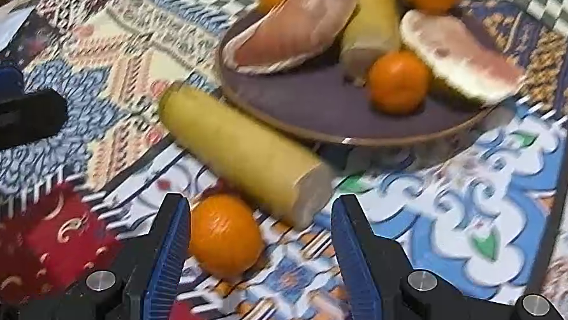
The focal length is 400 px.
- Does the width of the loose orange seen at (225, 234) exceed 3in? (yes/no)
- no
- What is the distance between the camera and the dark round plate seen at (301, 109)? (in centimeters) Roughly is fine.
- 23cm
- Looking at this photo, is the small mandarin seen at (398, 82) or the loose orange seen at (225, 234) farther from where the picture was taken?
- the small mandarin
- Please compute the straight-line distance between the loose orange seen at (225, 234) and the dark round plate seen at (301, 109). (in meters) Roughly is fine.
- 0.09m
